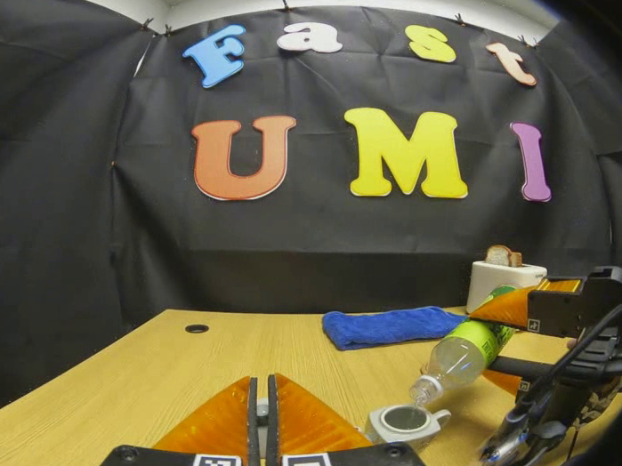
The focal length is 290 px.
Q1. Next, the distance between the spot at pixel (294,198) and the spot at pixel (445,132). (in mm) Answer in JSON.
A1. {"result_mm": 501}

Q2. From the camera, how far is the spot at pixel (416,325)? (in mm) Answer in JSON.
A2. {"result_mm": 545}

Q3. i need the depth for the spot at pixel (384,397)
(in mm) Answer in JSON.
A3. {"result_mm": 308}

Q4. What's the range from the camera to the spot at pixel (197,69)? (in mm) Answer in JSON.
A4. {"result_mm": 802}

